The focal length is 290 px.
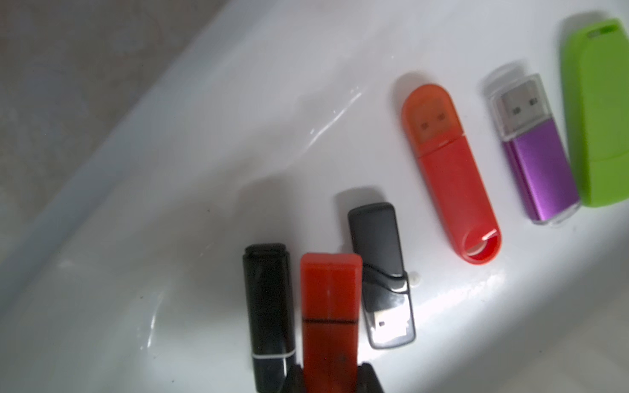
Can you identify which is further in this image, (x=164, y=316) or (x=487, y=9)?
(x=164, y=316)

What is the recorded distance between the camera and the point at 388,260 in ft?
0.343

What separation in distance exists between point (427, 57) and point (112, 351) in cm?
16.9

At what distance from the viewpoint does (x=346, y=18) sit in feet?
0.331

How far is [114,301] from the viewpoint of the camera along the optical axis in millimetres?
125

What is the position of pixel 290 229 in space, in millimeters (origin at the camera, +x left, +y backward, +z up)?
(9, -114, -13)

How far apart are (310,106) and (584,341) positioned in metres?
0.143

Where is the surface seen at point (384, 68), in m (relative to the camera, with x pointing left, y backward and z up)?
(-0.025, -0.102, 0.042)

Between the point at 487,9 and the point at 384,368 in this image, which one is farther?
the point at 384,368

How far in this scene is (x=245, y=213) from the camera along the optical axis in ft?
0.378

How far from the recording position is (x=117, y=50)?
0.113 m

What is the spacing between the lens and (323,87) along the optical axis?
4.12 inches

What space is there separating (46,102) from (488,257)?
0.173 m

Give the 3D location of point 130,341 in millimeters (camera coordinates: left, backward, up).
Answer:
(78, -127, -58)

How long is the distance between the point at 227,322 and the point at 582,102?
15.5 centimetres

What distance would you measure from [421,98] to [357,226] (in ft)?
0.155

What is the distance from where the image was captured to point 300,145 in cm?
10.9

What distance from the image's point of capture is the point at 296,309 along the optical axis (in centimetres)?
11.7

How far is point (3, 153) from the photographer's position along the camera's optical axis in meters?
0.121

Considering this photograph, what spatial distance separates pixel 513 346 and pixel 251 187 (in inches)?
5.01
